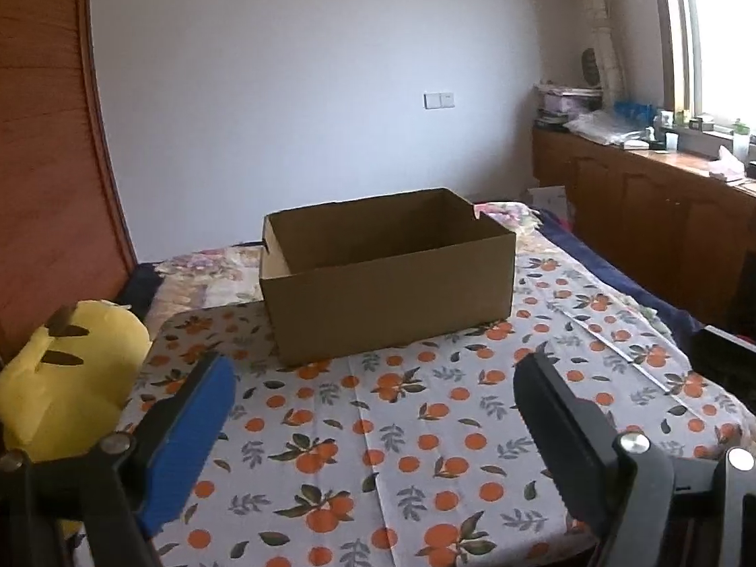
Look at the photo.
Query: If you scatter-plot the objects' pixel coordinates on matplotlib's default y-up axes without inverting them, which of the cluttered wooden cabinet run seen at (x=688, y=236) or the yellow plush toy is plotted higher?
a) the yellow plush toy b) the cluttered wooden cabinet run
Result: a)
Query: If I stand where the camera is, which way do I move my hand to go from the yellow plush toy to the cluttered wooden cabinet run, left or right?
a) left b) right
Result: b)
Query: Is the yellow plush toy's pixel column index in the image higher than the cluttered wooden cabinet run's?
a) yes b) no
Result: b)
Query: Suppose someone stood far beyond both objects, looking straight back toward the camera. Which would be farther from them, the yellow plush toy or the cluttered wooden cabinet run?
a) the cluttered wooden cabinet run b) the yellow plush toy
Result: b)
